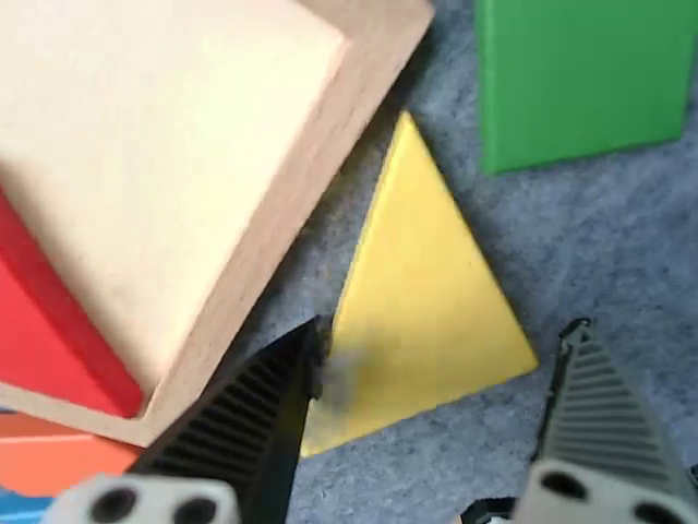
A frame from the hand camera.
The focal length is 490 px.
Estimate the camera's range to the yellow triangle at pixel (x=425, y=284). [centimetres] Answer: 10.4
What's the depth to point (x=288, y=126) in centimetres? Answer: 8.8
How far does the camera sit from the red triangle at pixel (x=49, y=328) in centimetres? Answer: 10.4
distance camera point (x=533, y=257)
[centimetres] Answer: 10.9
Which one's nearer, point (x=677, y=424) or point (x=136, y=171)? Answer: point (x=136, y=171)
